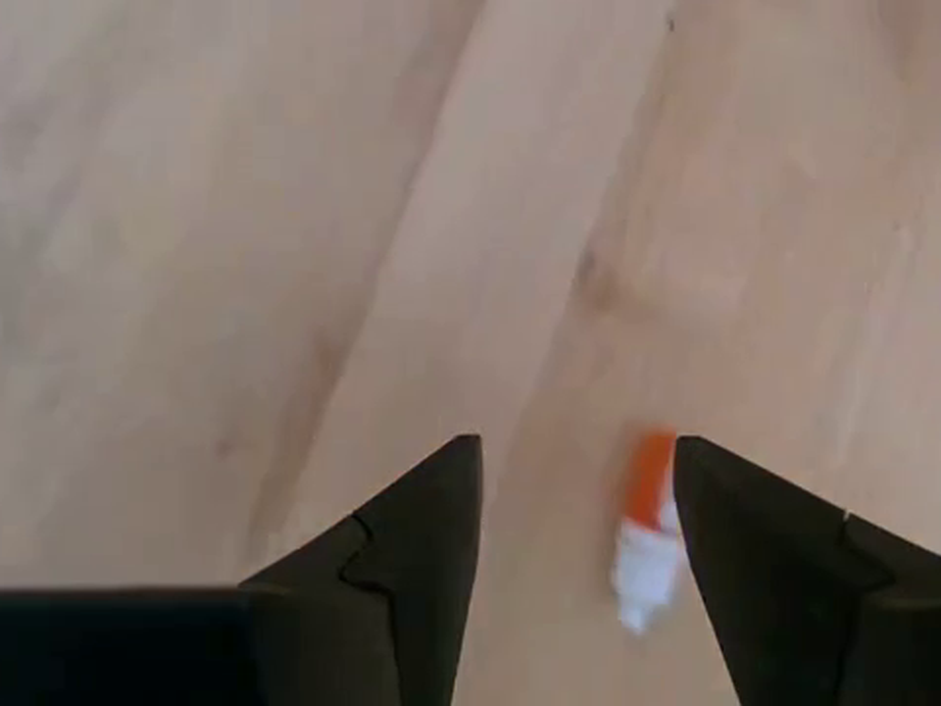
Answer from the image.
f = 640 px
tiny vial position in the image:
(643, 534)
